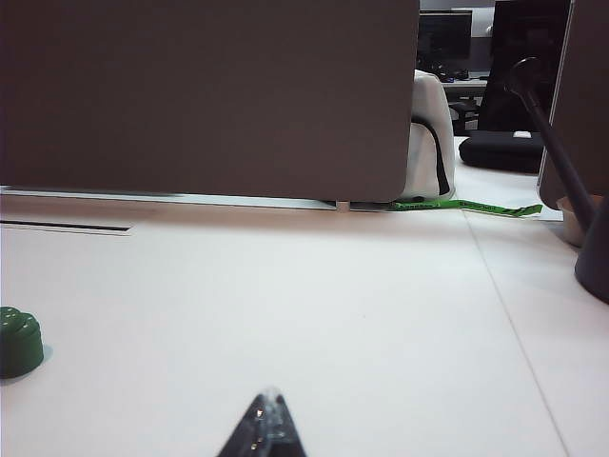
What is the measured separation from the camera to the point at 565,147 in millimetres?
649

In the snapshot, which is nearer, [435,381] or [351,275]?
[435,381]

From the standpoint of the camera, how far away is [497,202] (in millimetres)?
791

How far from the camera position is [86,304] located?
477mm

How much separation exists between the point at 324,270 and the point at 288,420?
0.793 ft

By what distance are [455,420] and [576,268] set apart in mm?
313

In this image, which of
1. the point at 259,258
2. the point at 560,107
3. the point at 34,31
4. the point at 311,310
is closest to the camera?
the point at 311,310

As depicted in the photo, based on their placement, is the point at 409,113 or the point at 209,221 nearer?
the point at 409,113

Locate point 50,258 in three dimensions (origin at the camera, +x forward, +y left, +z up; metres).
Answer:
(0.583, 0.347, -0.042)

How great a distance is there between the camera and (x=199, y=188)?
30.08 inches

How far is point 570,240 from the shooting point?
0.619m

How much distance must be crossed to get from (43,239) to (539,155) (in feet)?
3.148

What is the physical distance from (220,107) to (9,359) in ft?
1.537

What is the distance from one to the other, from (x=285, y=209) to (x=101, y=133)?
0.344m

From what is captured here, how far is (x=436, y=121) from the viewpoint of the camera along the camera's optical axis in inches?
29.24

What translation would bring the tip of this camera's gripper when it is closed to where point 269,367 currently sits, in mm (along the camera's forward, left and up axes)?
(282, 26, -86)

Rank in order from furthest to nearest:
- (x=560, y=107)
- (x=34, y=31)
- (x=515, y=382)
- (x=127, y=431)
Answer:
(x=34, y=31) > (x=560, y=107) > (x=515, y=382) > (x=127, y=431)

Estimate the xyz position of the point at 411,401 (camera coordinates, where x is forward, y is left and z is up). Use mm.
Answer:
(340, -80, -136)

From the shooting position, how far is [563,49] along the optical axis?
2.016 ft

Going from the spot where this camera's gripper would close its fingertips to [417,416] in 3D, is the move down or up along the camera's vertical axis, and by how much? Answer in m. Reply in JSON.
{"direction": "down", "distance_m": 0.105}

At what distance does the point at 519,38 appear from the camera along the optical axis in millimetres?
3086

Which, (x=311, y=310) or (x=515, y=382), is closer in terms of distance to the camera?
(x=515, y=382)

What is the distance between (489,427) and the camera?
31.6 cm

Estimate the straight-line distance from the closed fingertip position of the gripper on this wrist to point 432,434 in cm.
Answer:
26.0

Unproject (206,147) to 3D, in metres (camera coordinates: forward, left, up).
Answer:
(0.732, 0.176, 0.135)

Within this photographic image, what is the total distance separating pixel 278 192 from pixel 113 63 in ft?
1.100

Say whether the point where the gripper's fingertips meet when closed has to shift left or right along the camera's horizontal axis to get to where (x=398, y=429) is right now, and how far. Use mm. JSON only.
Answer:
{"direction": "right", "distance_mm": 73}
